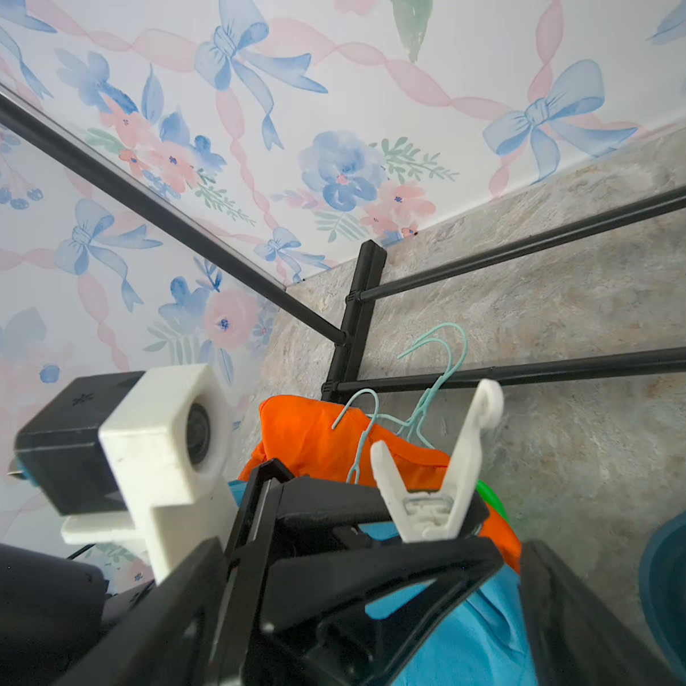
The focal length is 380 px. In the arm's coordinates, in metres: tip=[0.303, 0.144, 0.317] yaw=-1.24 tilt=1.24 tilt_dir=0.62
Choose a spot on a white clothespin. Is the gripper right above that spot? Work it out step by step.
White clothespin: at (426, 515)
Spot straight below the gripper: (473, 587)
Offset right in the image: about -0.008 m
Offset up in the image: about 0.020 m
Image right, in the arm's axes = (cos(yaw), sin(yaw)) = (cos(-1.24), sin(-1.24)) = (0.325, -0.946)
Image up, in the arm's axes = (-sin(yaw), cos(yaw)) = (0.946, 0.325)
Move = offset right * image right + offset up * image up = -0.008 * (0.325, -0.946) + 0.020 * (0.946, 0.325) = (0.016, 0.014) m
New position = tip + move = (0.303, 0.144) + (0.016, 0.014) = (0.319, 0.158) m
Length of the move = sqrt(0.016^2 + 0.014^2) = 0.021 m
Lined up (within 0.02 m)? 0.021 >= 0.02, so no
